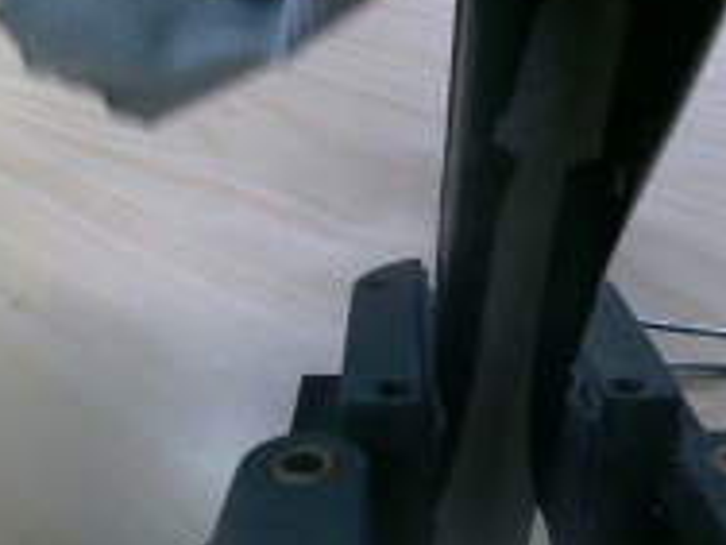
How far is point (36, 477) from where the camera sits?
0.222 meters

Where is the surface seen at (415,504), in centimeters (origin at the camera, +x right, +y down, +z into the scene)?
(0.5, 2.2, 8.0)

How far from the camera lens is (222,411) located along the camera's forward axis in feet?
0.742

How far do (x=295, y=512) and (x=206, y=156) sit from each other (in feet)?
0.847

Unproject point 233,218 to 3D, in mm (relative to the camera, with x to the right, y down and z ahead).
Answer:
(-43, -18, 282)

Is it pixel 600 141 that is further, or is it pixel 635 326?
pixel 635 326

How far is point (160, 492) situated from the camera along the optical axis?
21.2cm

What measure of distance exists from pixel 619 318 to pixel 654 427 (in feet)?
0.060

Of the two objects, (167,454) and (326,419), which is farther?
(167,454)

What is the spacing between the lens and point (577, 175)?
0.210 feet

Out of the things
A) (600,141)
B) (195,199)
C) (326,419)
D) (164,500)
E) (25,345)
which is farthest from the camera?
(195,199)

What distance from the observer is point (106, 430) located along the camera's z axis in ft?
0.751

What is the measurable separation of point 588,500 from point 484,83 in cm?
4.1

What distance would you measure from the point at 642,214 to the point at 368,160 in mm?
94

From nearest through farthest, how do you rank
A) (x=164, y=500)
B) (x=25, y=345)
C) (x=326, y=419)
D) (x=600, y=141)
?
(x=600, y=141)
(x=326, y=419)
(x=164, y=500)
(x=25, y=345)

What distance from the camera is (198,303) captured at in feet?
0.843

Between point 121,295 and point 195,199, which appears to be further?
point 195,199

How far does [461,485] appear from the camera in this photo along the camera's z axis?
0.091m

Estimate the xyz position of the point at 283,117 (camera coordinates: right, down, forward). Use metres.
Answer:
(-0.029, -0.058, 0.318)

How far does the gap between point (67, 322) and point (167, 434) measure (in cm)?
6.1

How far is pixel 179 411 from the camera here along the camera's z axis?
22.9 centimetres

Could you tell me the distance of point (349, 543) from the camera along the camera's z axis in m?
0.061
